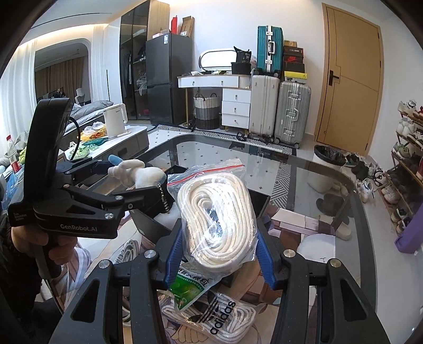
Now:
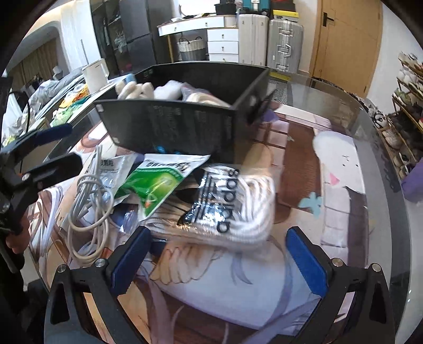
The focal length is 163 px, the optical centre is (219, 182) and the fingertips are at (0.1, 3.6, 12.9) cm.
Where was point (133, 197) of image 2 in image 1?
[168, 292]
